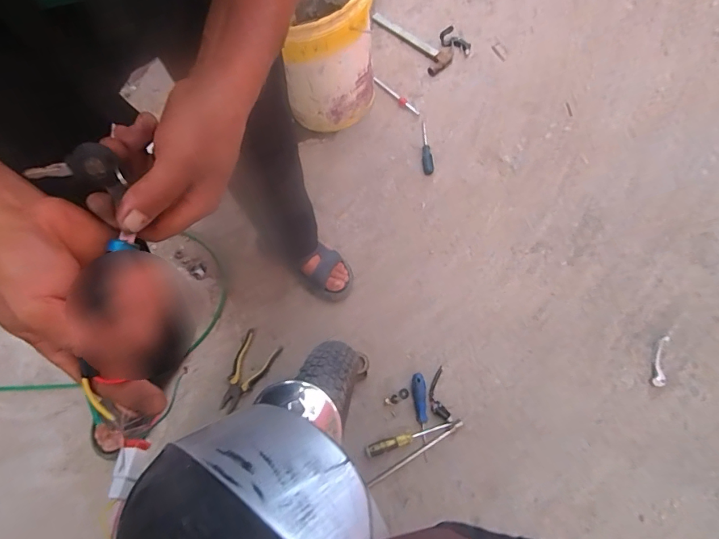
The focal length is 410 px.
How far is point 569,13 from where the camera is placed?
4.604ft

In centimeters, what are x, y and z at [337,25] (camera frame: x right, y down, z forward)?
(-5.2, -56.8, 94.9)

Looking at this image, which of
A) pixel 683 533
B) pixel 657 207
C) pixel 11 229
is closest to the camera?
pixel 11 229

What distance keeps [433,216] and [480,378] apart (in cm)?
43.8

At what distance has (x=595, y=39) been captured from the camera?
134.6cm

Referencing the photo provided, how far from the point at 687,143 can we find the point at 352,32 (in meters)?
0.95

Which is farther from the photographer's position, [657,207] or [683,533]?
[657,207]

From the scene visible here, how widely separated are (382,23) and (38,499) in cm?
165.0

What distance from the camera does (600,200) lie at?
3.637ft

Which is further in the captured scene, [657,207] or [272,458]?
[657,207]

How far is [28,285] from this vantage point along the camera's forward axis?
8.92 inches

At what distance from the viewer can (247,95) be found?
0.29m

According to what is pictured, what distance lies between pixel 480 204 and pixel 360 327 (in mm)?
471

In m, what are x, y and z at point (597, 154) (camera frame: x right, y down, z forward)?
(0.657, -0.319, 1.180)

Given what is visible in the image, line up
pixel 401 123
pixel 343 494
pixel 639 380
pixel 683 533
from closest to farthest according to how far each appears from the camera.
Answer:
pixel 343 494 < pixel 683 533 < pixel 639 380 < pixel 401 123

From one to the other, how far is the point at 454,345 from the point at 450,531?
82.2cm

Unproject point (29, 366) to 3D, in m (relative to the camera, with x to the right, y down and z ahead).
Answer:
(-0.759, 0.223, 0.914)

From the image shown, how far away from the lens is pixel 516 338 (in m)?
1.00

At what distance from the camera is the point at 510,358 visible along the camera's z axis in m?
0.99

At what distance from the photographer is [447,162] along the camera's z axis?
3.961 feet

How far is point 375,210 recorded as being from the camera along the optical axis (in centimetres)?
117.2

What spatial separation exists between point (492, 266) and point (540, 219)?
0.625ft
